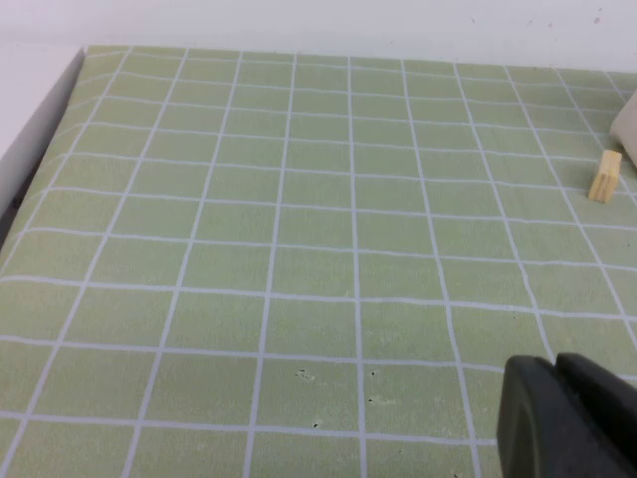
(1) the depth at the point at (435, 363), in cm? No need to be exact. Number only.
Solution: 30
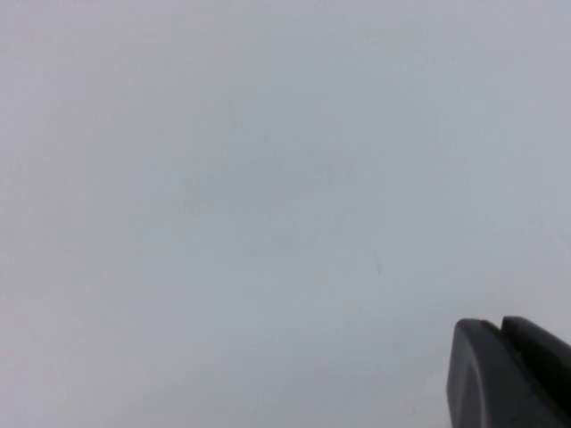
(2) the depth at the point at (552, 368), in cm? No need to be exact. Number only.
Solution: 9
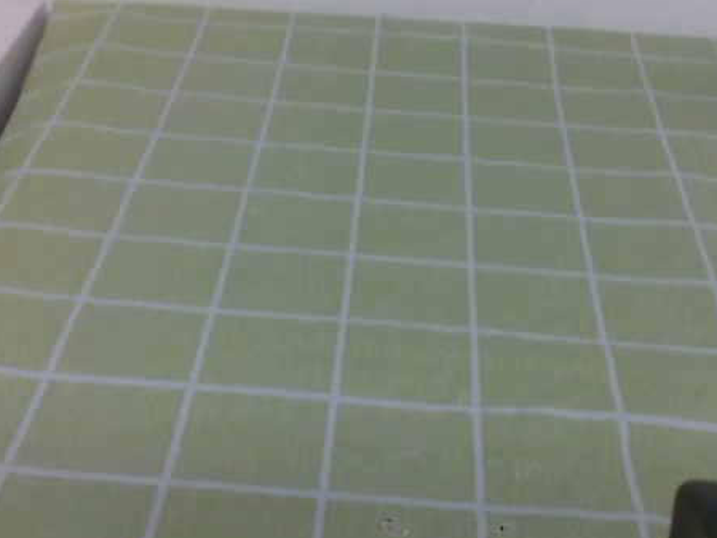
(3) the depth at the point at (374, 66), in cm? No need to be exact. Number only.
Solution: 54
